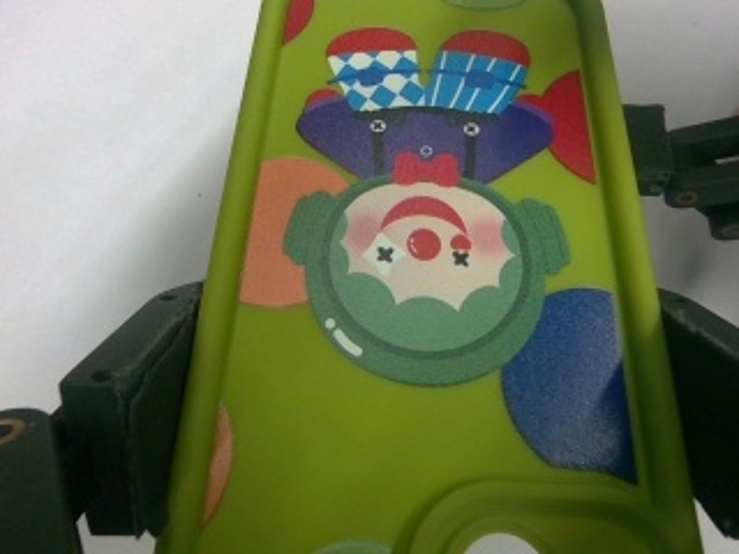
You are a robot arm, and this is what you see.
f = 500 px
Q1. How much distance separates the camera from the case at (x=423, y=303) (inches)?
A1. 2.9 in

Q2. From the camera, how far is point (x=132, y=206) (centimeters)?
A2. 17.6 cm

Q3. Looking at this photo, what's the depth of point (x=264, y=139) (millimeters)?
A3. 86 mm

